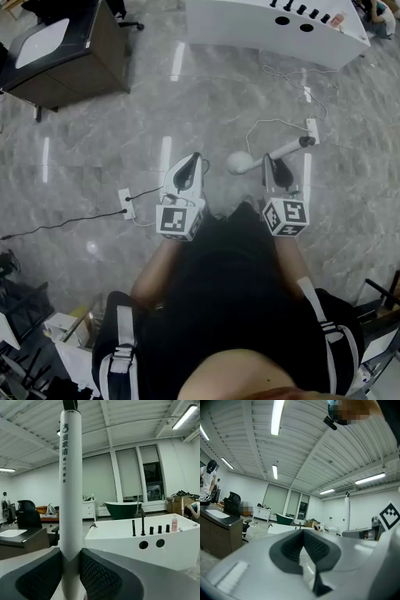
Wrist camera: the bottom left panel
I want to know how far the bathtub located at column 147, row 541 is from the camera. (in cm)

Approx. 116.5 cm

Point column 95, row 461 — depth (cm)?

Approx. 413.3 cm

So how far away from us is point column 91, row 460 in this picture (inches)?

Approx. 163.5 in

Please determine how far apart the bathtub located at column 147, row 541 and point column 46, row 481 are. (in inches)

Approx. 180.9 in

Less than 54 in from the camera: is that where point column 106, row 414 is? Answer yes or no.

No

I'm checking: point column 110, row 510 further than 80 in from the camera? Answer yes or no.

Yes

